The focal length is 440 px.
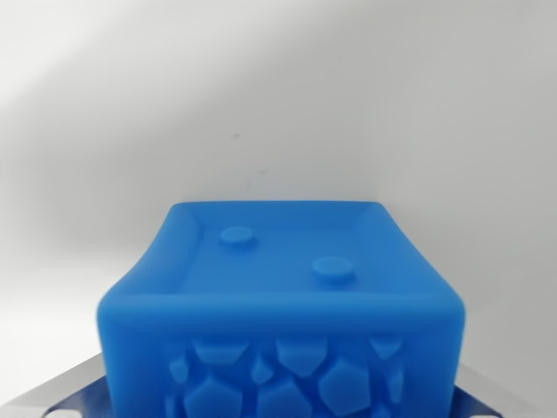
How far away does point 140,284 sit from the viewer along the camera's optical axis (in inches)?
2.85

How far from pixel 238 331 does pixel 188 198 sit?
0.173 ft

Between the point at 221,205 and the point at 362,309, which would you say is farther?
the point at 221,205

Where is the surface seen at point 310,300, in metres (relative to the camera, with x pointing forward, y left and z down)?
(0.068, -0.004, 0.014)

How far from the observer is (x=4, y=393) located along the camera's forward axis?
13.1cm

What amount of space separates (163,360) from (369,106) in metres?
0.072

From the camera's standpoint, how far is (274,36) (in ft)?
0.330

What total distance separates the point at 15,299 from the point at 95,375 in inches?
2.16

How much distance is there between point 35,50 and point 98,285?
0.060 metres

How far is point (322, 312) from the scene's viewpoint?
6.7 cm

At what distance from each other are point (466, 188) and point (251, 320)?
70 mm

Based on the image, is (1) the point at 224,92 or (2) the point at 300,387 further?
(1) the point at 224,92

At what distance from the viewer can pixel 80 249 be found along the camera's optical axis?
11.7 centimetres

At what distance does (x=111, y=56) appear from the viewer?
102mm

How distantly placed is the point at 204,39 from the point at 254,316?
2.60 inches

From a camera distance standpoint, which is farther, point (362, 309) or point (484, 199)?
point (484, 199)

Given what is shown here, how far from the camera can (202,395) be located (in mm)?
70

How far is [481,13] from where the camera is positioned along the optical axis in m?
0.099

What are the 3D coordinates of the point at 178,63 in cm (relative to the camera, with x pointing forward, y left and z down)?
(10.3, 2.5, -3.4)

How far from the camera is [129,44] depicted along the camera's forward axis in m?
0.101

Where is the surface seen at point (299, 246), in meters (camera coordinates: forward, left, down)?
(0.090, -0.003, 0.007)
